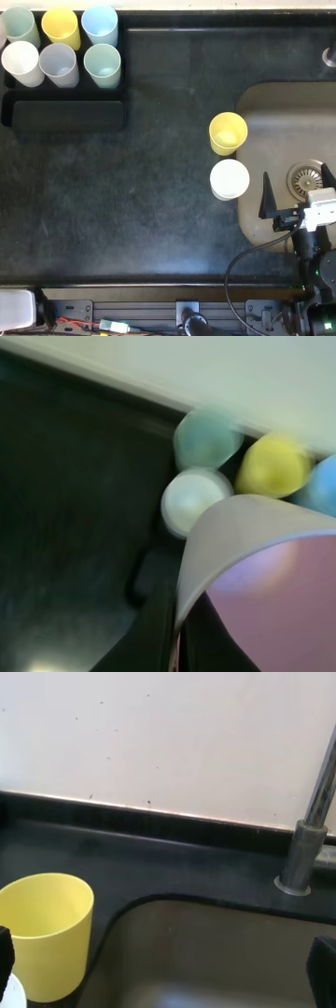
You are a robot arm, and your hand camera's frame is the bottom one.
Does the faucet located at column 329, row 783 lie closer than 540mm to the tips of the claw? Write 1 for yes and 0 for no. 1
